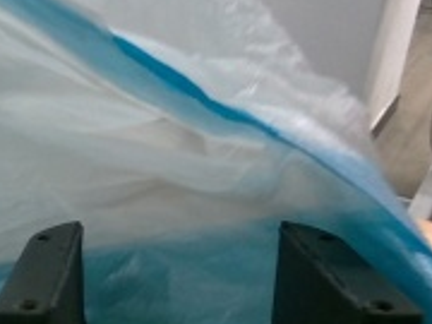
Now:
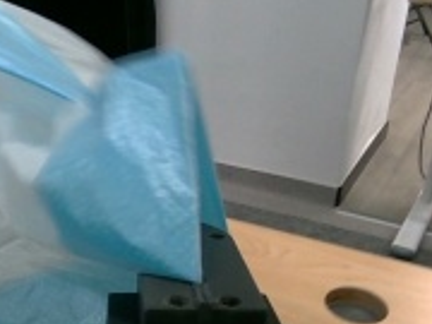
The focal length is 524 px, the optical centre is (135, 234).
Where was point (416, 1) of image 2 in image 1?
out of view
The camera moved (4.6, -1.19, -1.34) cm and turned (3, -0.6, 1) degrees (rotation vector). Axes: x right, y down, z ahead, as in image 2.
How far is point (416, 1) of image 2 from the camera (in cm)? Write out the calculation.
Match in image 1: out of view, so can't triangulate
Depth ≈ 127.0 cm
